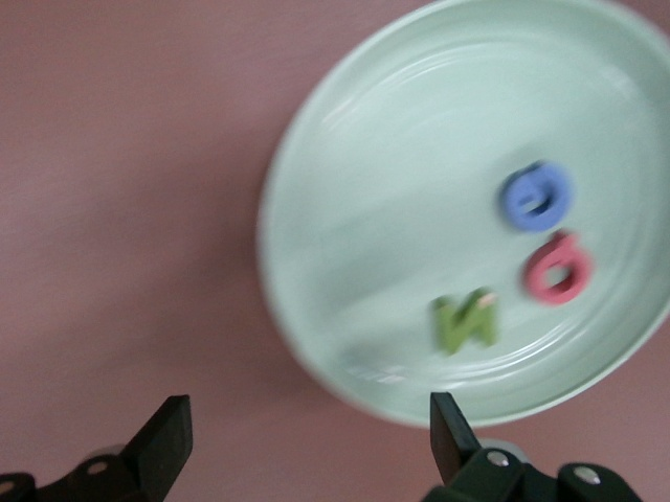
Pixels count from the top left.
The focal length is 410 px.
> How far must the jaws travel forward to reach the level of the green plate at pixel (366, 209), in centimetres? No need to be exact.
Looks like 4 cm.
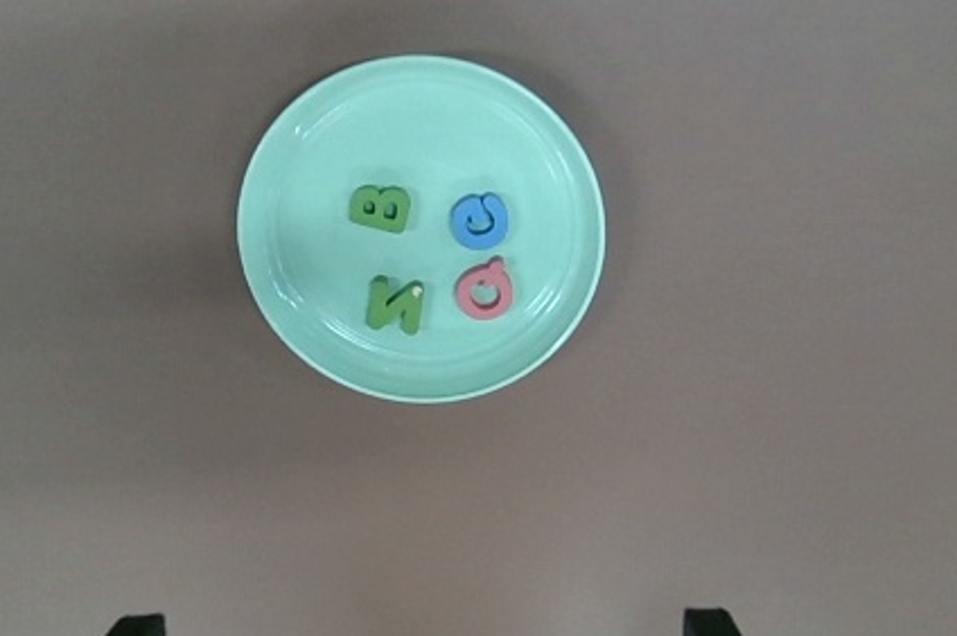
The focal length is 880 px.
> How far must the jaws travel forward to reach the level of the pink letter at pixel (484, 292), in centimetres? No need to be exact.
Looks like 35 cm.
